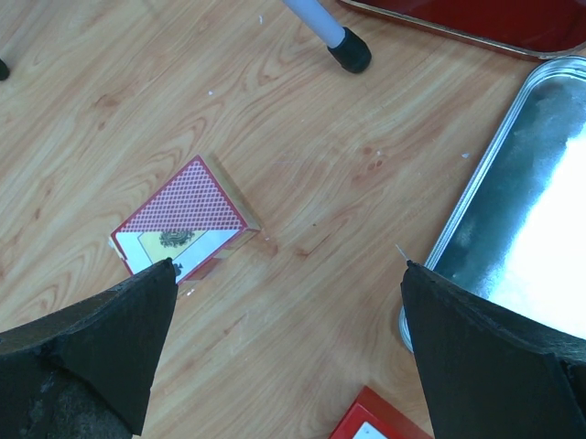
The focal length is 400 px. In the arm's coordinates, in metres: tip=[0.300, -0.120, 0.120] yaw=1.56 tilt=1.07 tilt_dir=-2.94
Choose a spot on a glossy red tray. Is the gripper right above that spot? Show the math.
Glossy red tray: pixel (542, 29)
Spot straight below the gripper: (347, 274)
Error right in the picture ≈ 0.115 m
Error up in the picture ≈ 0.139 m
Picture right, in the arm's axes = (cos(yaw), sin(yaw)) = (cos(1.56), sin(1.56)) = (0.011, 1.000)
Picture up, in the arm's axes = (-sin(yaw), cos(yaw)) = (-1.000, 0.011)
Move = error right · picture right + error up · picture up = 0.115 · (0.011, 1.000) + 0.139 · (-1.000, 0.011) = (-0.138, 0.117) m
New position = tip + move = (0.300, -0.120) + (-0.138, 0.117) = (0.162, -0.003) m
Length of the move = √((-0.138)² + 0.117²) = 0.181 m
Lined up (within 0.02 m)? 0.181 ≥ 0.02, so no
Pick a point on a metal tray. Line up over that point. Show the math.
Metal tray: pixel (555, 242)
Spot straight below the gripper: (347, 274)
Error right in the picture ≈ 0.114 m
Error up in the picture ≈ 0.018 m
Picture right, in the arm's axes = (cos(yaw), sin(yaw)) = (cos(1.56), sin(1.56)) = (0.011, 1.000)
Picture up, in the arm's axes = (-sin(yaw), cos(yaw)) = (-1.000, 0.011)
Move = error right · picture right + error up · picture up = 0.114 · (0.011, 1.000) + 0.018 · (-1.000, 0.011) = (-0.017, 0.114) m
New position = tip + move = (0.300, -0.120) + (-0.017, 0.114) = (0.283, -0.006) m
Length of the move = √((-0.017)² + 0.114²) = 0.115 m
Lined up before moving (within 0.02 m)? 0.115 ≥ 0.02, so no
